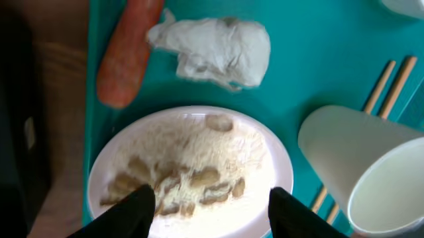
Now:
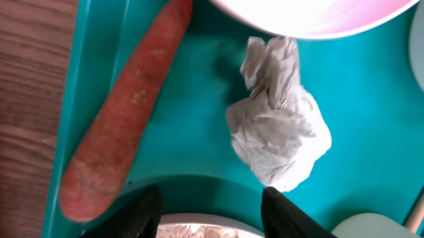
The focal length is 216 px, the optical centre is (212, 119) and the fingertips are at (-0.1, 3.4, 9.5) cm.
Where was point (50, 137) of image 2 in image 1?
[80, 49]
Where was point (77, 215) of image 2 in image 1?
[113, 101]
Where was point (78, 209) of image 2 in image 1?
[113, 96]
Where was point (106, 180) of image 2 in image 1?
[132, 73]
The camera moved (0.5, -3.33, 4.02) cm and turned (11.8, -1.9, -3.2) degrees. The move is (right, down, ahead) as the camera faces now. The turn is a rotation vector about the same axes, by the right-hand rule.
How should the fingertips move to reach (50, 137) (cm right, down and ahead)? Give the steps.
In image 1: (80, 49)
Lens distortion: small
Corrected for the turn = (80, 49) rotated by (-11.8, 1.9, 3.2) degrees = (98, 90)
Parallax in x = 98 − 50 = 48 px
Pixels from centre = 98 − 212 = -114 px
Depth = (focal length × move right − pixels from centre × move ahead) ÷ parallax = (216 × 0.5 − (-114) × 4.02) ÷ 48 = (108 − (-458.28)) ÷ 48 = 566.28 ÷ 48 = 11.8 cm
Right of the camera ≈ -9.0 cm
Down from the camera ≈ 1.0 cm
Offset = (right, down, depth) − fingertips = (-9.0, 1.0, 11.8) − (-0.1, 3.4, 9.5) = (-8.9, -2.4, 2.3) cm
Between the fingers? no
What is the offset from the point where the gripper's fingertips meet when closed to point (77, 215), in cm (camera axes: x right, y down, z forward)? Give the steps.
In image 1: (113, 101)
Lens distortion: small
Corrected for the turn = (113, 101) rotated by (-11.8, 1.9, 3.2) degrees = (121, 140)
Parallax in y = 140 − 215 = -75 px
Pixels from centre = 140 − 119 = 21 px
Depth = (focal length × move down − pixels from centre × move ahead) ÷ parallax = (216 × (-3.33) − 21 × 4.02) ÷ (-75) = (-719.28 − 84.42) ÷ (-75) = -803.7 ÷ (-75) = 10.7 cm
Right of the camera = (x − centre x) × depth ÷ focal length = (77 − 212) × 10.7 ÷ 216 = -6.7 cm
Down from the camera = (y − centre y) × depth ÷ focal length = (215 − 119) × 10.7 ÷ 216 = 4.8 cm
Offset = (right, down, depth) − fingertips = (-6.7, 4.8, 10.7) − (-0.1, 3.4, 9.5) = (-6.6, 1.4, 1.2) cm
Between the fingers? no
